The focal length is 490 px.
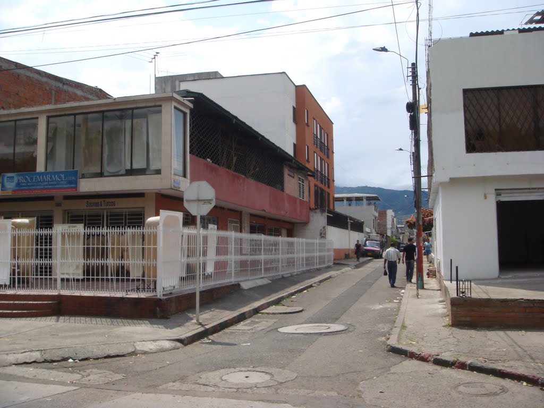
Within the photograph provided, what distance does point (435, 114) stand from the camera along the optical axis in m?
12.4

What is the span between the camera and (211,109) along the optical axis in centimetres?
1717

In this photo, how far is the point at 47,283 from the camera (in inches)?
452

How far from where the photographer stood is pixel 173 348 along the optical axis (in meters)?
8.30

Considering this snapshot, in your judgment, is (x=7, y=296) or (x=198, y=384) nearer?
(x=198, y=384)

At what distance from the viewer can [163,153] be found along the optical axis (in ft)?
47.9

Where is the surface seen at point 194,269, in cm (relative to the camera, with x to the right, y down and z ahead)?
(-189, 160, 1197)

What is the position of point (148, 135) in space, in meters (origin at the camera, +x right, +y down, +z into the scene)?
(-3.79, -2.09, 14.97)

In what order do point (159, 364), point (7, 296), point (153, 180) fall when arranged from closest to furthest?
point (159, 364) → point (7, 296) → point (153, 180)

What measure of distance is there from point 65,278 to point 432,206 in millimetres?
16338

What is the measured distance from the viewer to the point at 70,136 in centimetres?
1580

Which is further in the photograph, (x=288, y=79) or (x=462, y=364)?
(x=288, y=79)

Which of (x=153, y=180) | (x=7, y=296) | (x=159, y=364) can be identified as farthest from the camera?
(x=153, y=180)

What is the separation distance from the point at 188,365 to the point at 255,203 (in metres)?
14.7

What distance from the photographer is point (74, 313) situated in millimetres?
10648

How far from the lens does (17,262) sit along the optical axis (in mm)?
11797

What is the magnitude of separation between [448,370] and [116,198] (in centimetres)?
1222

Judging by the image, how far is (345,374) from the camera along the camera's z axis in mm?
6336

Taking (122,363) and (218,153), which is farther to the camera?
(218,153)

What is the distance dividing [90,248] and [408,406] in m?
8.30

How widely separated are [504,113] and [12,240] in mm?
12687

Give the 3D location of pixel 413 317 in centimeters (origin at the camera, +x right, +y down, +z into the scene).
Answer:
(293, 235, 1011)

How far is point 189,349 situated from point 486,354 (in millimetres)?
4652
